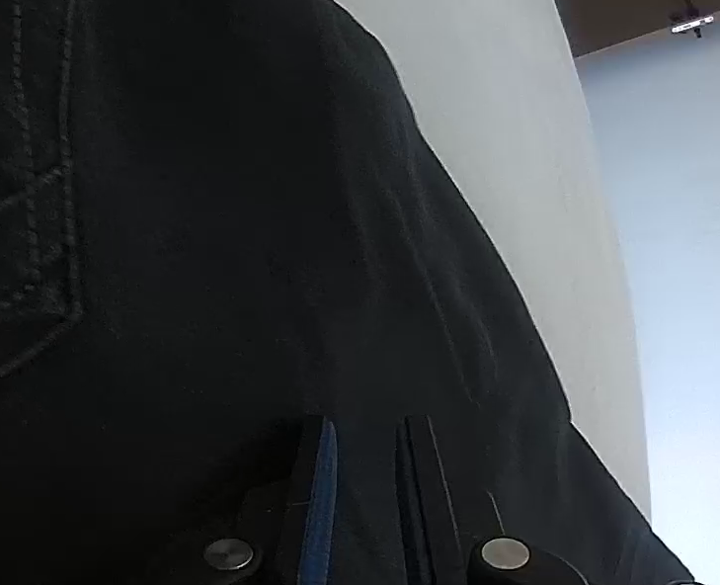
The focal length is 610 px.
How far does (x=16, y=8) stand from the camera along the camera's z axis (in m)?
0.086

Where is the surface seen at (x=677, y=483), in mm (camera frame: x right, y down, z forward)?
(685, 414, 1131)

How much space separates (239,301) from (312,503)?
0.146 ft

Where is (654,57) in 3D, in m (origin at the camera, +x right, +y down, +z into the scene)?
(1.118, -0.892, 1.978)

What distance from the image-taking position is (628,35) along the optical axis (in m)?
2.000

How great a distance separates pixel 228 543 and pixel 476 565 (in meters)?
0.035

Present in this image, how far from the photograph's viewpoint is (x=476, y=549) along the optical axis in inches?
3.12

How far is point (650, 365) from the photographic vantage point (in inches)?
51.66

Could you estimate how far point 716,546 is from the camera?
1016 mm

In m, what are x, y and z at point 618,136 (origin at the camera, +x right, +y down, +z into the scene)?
(0.856, -0.515, 1.824)

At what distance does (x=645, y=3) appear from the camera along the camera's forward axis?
6.781 ft

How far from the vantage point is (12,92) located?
3.36 inches

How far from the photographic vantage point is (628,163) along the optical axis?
5.693ft

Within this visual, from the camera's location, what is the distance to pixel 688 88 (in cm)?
179.2
